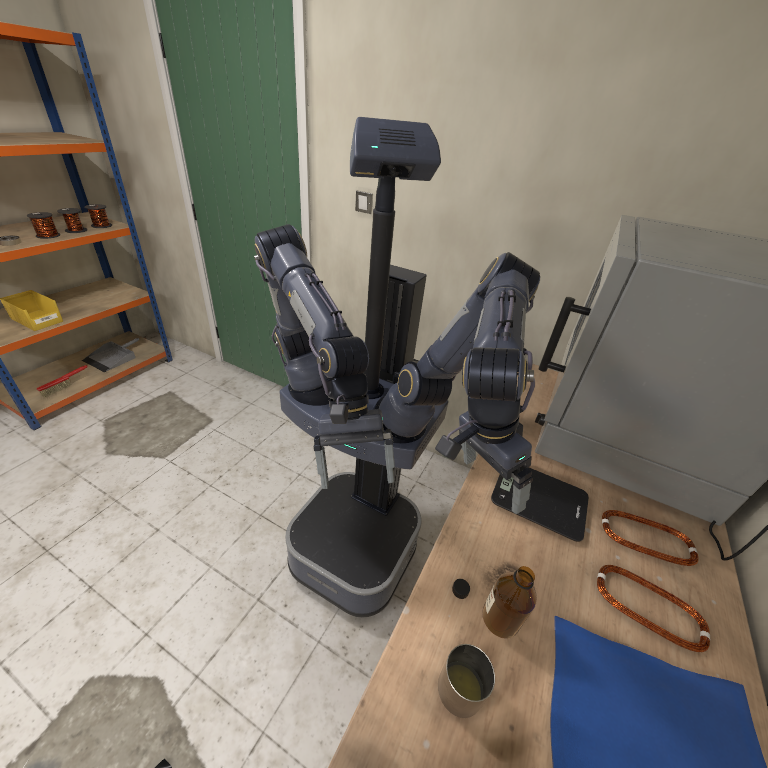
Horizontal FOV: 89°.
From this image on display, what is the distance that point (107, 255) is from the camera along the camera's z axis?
2634mm

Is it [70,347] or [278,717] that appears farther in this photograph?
[70,347]

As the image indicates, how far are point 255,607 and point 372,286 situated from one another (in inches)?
53.37

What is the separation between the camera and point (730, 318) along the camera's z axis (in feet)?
2.417

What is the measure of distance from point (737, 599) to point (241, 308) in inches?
100.28

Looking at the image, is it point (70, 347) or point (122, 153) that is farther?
point (70, 347)

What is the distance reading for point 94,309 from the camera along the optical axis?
2301mm

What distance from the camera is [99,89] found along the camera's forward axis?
2.162 m

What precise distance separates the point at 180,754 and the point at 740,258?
2.011 metres

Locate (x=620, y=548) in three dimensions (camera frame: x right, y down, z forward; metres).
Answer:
(0.548, 0.381, 0.894)

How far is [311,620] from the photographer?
1519 millimetres

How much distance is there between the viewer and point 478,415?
0.530 m

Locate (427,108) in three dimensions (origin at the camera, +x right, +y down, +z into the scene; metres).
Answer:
(0.162, -1.028, 1.441)

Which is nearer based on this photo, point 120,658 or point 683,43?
point 683,43

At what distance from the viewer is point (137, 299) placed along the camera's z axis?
2454mm

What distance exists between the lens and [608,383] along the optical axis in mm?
906

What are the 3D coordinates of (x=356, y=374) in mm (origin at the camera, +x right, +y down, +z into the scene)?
(-48, -17, 675)

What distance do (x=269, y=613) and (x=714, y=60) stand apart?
229.7 cm

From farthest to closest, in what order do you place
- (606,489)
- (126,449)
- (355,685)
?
(126,449)
(355,685)
(606,489)

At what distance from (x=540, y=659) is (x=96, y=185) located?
324.1cm

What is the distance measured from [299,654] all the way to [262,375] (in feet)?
5.828

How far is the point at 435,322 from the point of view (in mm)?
1870

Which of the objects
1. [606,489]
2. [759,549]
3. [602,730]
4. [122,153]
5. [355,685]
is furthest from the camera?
[122,153]
